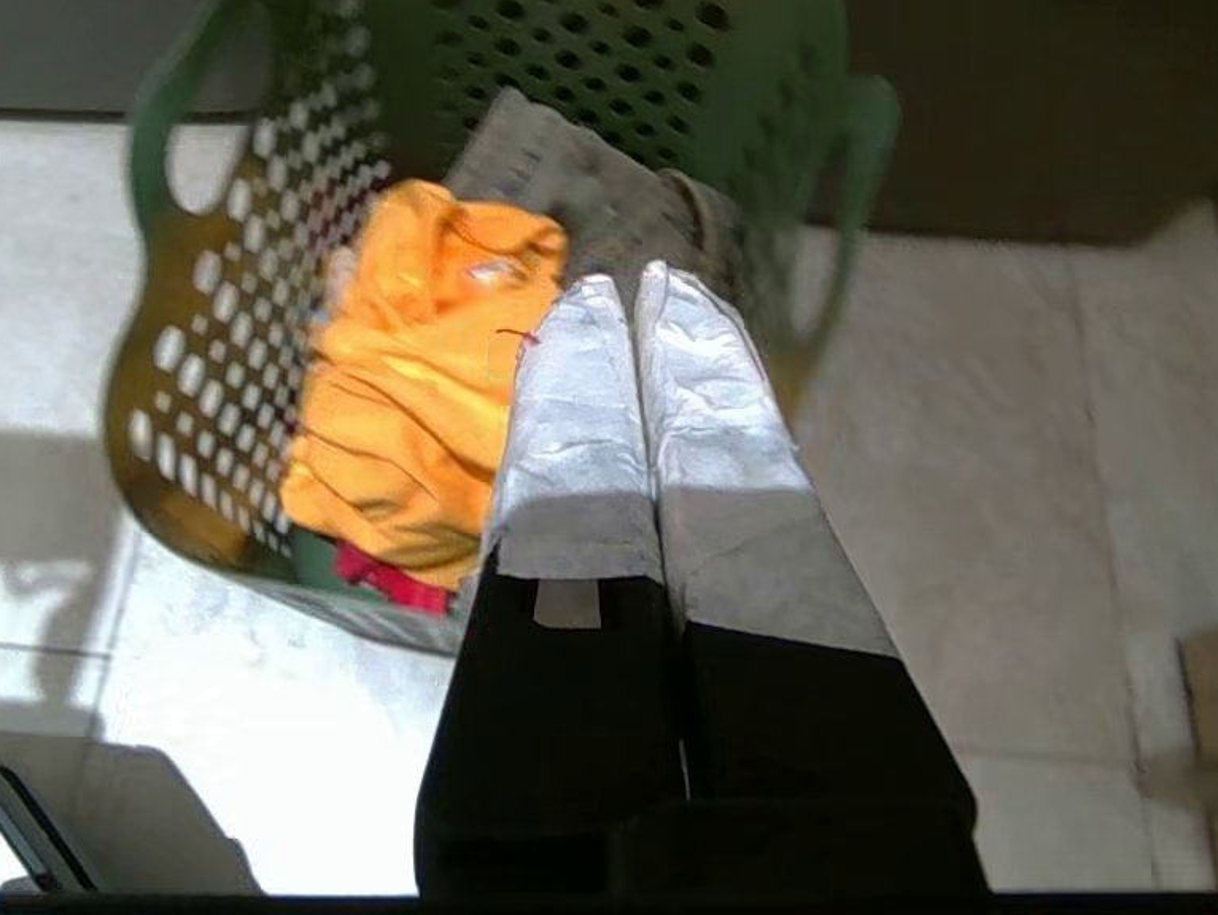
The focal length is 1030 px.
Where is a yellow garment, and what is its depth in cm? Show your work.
Location: (458, 260)
Edge pixels: (364, 551), (471, 203)
Size in the image = √((471 - 364)² + (551 - 203)²) = 364 px
True size ≈ 20.6 cm
Distance from the camera = focal length · true size / size in the image = 1030 · 20.6 / 364 = 58.3 cm
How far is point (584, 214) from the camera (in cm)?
63.9
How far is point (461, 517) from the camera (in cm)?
56.1
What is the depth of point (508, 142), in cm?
62.3
